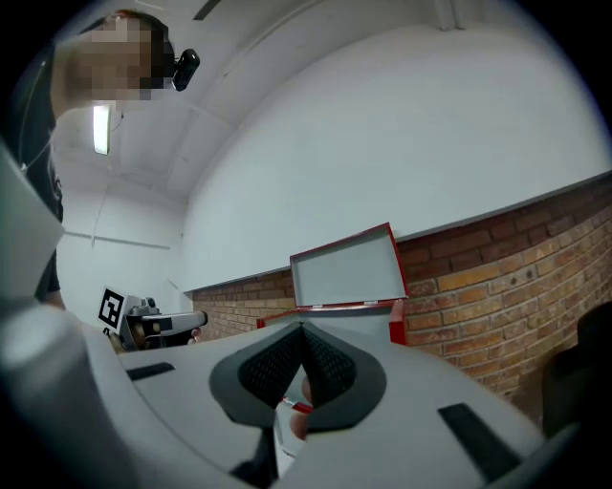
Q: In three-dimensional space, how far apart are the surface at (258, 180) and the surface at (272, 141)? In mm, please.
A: Around 278mm, point to point.
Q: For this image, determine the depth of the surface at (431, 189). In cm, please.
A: Estimated at 31.7cm.
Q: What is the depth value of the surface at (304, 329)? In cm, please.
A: About 10.1cm from the camera.
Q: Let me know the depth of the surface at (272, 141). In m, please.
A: I'd say 0.792m.
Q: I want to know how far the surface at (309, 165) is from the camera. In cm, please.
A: The depth is 58.3cm.
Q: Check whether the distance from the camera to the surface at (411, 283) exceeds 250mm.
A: yep
